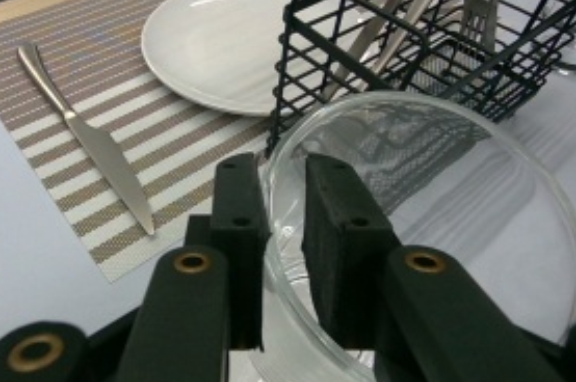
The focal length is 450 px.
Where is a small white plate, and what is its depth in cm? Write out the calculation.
Location: (213, 30)
Opposite edges: (143, 25), (280, 51)
Size in the image = √((280 − 143)² + (51 − 25)²) = 139 px
Actual size ≈ 12.1 cm
Distance = focal length × actual size ÷ size in the image = 450 × 12.1 ÷ 139 = 39.2 cm
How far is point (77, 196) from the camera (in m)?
0.290
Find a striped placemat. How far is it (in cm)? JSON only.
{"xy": [175, 135], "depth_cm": 32.9}
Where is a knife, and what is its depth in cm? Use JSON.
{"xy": [100, 146], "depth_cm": 31.4}
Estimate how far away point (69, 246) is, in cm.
26.7
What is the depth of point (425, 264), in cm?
7.3
